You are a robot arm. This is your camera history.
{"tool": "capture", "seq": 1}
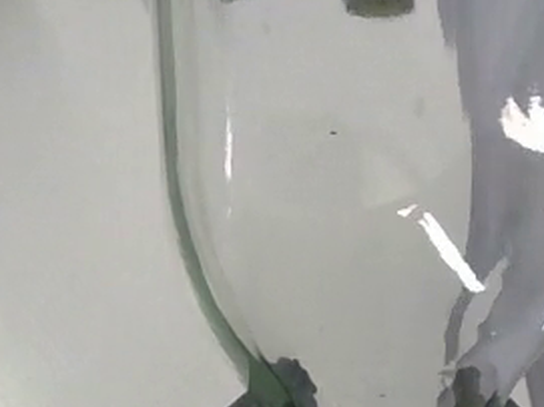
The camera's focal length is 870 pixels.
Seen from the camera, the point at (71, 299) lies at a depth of 45.5 centimetres.
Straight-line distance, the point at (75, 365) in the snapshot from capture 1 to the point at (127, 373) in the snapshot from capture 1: 3.6 centimetres.
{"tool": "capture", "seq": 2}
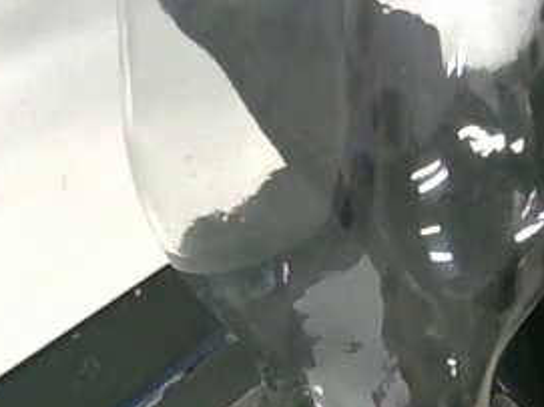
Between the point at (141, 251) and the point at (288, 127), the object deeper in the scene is the point at (141, 251).
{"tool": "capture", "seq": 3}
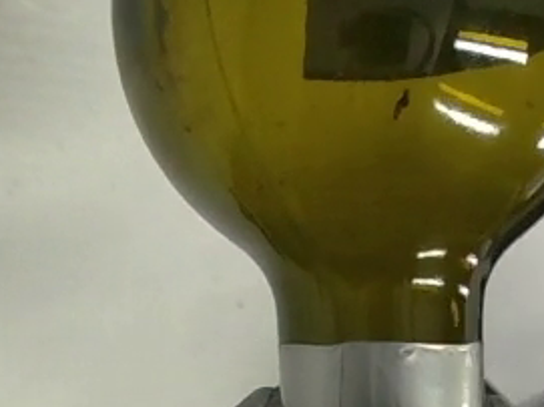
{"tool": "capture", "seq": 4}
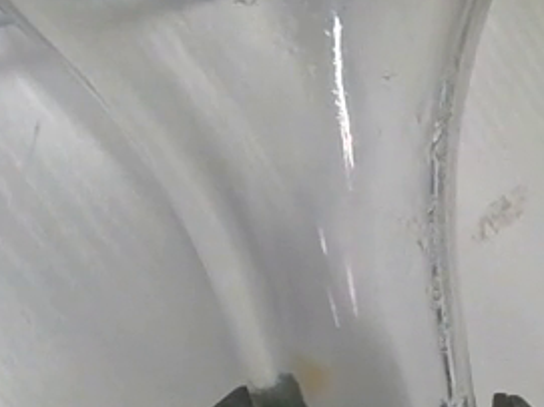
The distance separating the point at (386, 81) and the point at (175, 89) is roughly 3.8 centimetres.
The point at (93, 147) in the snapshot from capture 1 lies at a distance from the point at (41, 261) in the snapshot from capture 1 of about 6.1 centimetres.
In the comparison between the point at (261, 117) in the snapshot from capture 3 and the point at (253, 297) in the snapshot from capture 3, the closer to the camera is the point at (261, 117) in the snapshot from capture 3.
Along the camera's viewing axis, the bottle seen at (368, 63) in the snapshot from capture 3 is 10.3 centimetres out.
